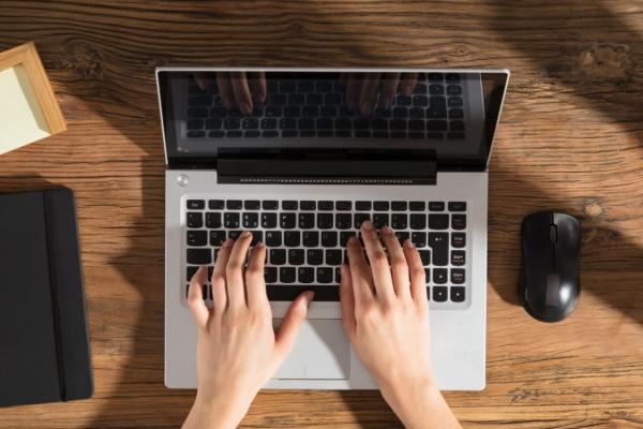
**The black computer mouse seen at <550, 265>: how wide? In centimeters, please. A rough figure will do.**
Approximately 5 centimeters.

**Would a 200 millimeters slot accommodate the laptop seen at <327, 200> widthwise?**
No.

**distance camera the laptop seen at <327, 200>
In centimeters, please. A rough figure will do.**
Approximately 108 centimeters.

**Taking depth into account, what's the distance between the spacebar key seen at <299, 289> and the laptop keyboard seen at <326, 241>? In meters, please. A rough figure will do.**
Approximately 0.05 meters.

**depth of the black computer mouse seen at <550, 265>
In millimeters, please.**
Approximately 1070 millimeters.

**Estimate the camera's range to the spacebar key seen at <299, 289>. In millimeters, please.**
Approximately 1085 millimeters.

